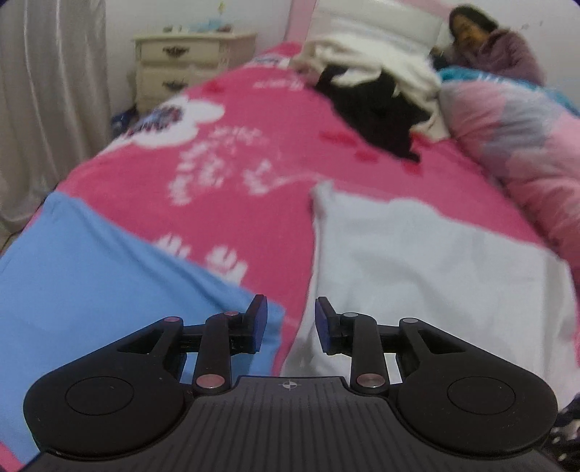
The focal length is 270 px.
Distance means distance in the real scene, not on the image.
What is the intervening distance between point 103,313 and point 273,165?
0.875 feet

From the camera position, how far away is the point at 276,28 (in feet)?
3.69

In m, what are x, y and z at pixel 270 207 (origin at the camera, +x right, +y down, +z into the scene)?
(-0.026, -0.036, 0.294)

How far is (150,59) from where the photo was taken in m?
0.95

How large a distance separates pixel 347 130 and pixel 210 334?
19.45 inches

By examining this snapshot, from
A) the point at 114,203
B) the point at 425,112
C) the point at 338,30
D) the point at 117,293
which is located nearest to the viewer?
the point at 117,293

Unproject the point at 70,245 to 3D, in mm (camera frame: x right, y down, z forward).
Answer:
(-198, 3, 184)

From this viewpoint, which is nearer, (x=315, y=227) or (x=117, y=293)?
(x=117, y=293)

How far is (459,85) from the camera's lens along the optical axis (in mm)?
537

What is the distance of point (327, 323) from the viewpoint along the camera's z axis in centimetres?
10.5

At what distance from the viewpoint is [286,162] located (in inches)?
14.31

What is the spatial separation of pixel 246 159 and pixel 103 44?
3.853 feet

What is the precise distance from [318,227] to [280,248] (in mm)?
51

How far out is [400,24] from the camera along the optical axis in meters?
0.94

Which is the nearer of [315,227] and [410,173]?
[315,227]

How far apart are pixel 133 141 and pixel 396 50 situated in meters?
0.73

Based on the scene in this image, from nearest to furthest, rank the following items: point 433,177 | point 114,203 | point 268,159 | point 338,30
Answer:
point 114,203 → point 268,159 → point 433,177 → point 338,30

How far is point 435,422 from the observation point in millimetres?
44

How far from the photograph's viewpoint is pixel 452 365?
62 mm

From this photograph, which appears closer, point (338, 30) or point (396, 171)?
point (396, 171)

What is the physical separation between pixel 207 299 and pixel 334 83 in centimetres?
59.8

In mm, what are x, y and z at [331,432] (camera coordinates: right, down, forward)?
(8, 38, 45)

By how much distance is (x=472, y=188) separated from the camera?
45.8 centimetres
